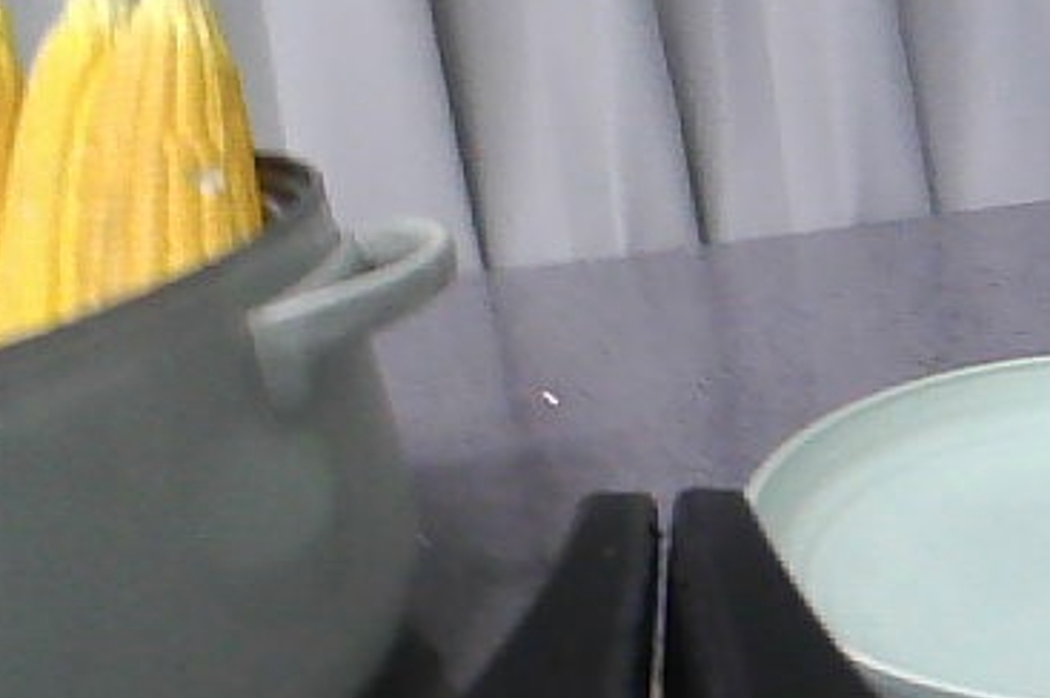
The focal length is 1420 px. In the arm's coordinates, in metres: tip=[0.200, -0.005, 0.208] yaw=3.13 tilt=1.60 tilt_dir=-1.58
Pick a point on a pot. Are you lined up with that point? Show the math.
Pot: at (70, 516)
Spot straight below the gripper: below the picture
Gap right in the picture ≈ -0.127 m
Gap up in the picture ≈ 0.155 m
Picture right, in the arm's axes = (cos(yaw), sin(yaw)) = (cos(3.13), sin(3.13)) = (-1.000, 0.012)
Picture up, in the arm's axes = (-sin(yaw), cos(yaw)) = (-0.012, -1.000)
Move = gap right × picture right + gap up × picture up = -0.127 × (-1.000, 0.012) + 0.155 × (-0.012, -1.000) = (0.125, -0.157) m
New position = tip + move = (0.200, -0.005) + (0.125, -0.157) = (0.325, -0.162) m
Length of the move = √(0.125² + (-0.157)²) = 0.201 m
Lined up (within 0.02 m)? 0.201 ≥ 0.02, so no
